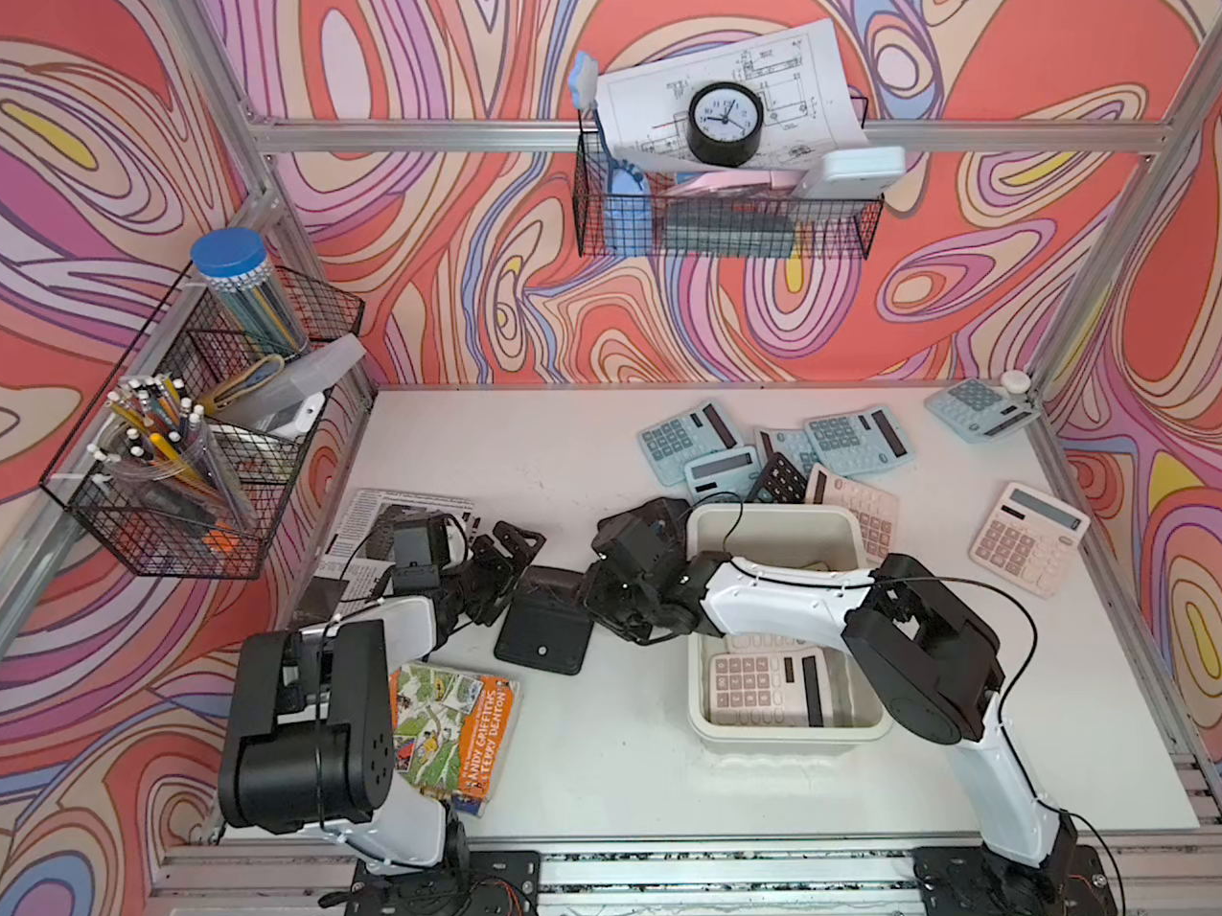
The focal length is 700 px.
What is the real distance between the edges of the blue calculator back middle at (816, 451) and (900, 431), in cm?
14.7
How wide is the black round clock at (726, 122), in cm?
8.6
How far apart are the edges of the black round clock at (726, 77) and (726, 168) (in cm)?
10.1
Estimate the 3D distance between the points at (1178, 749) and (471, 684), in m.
0.87
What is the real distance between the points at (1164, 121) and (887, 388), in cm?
52.7
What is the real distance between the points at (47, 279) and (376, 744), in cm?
52.4
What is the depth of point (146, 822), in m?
0.75
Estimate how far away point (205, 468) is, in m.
0.67
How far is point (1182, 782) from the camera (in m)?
0.83
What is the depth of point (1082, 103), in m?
0.91
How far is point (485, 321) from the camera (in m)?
1.16
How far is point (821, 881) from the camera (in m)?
0.76
